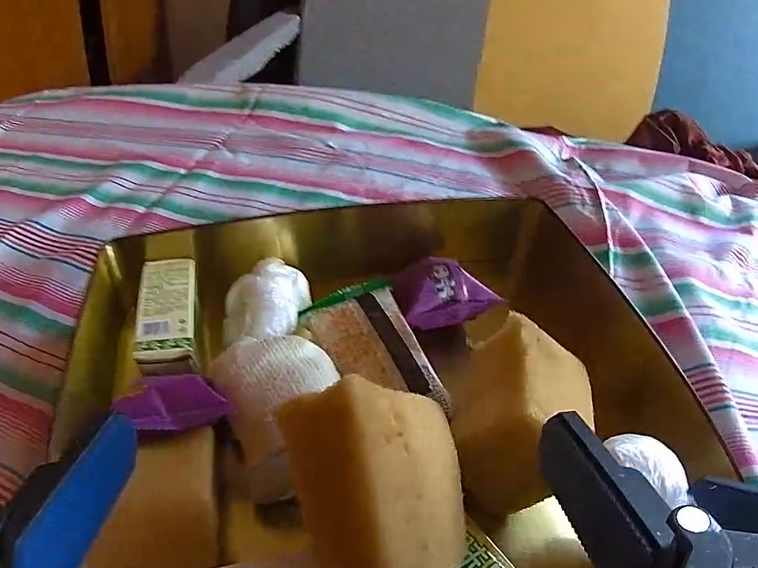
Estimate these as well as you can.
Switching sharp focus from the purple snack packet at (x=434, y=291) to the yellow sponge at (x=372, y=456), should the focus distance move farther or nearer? Nearer.
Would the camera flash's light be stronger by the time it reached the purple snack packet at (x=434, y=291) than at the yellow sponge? No.
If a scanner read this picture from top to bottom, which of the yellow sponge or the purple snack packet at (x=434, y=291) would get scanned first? The purple snack packet.
